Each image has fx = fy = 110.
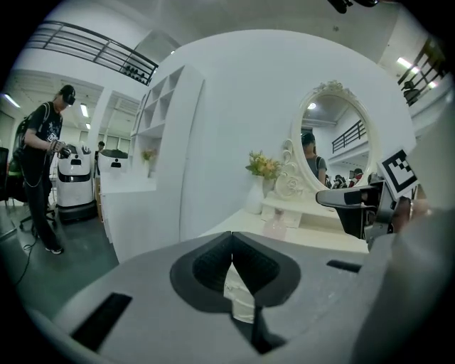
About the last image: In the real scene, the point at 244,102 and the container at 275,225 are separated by 30.6in, point to point.
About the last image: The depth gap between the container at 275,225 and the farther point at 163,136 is 14.5in.
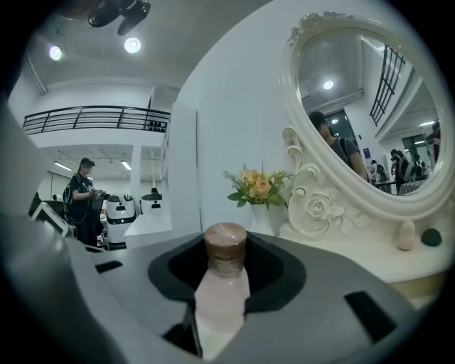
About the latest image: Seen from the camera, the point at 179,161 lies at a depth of 32.3in.
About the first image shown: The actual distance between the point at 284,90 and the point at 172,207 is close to 47.0in.
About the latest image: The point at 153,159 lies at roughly 124.3in from the camera.
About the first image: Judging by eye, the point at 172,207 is 32.7in from the camera.
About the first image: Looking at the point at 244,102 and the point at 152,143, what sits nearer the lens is the point at 244,102.
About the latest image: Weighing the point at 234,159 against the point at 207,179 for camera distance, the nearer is the point at 234,159.
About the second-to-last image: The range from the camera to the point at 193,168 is 33.1in.
